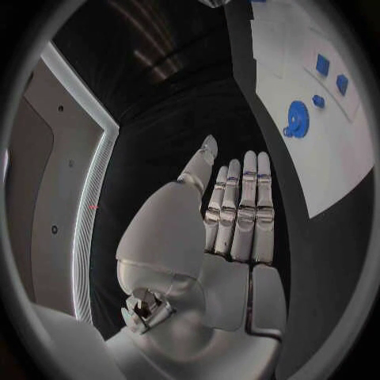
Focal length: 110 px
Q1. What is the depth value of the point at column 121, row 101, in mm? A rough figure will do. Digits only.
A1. 1167

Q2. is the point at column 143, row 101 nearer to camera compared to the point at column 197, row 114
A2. No

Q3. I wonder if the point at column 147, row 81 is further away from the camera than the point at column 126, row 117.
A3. No

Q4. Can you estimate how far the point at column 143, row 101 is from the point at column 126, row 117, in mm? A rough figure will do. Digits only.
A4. 416

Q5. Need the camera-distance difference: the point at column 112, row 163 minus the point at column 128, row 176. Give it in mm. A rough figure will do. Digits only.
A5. 195

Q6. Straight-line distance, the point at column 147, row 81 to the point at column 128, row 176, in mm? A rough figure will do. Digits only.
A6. 950

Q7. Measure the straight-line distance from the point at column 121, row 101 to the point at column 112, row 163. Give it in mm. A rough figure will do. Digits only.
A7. 749

